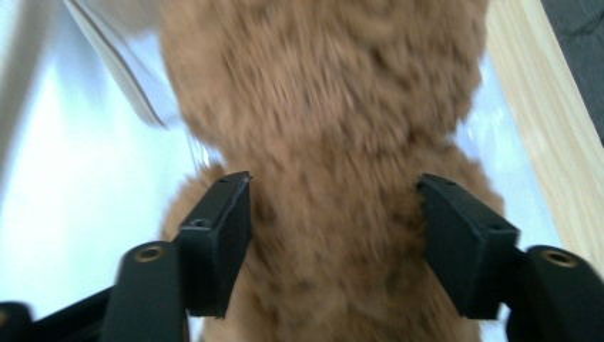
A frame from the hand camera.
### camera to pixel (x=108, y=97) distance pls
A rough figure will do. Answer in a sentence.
I'd say 289 millimetres.

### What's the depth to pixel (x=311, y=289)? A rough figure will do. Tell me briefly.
Roughly 98 millimetres.

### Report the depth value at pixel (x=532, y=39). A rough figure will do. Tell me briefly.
303 millimetres from the camera.

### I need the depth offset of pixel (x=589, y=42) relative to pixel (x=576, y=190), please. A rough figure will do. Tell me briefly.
732 millimetres behind.

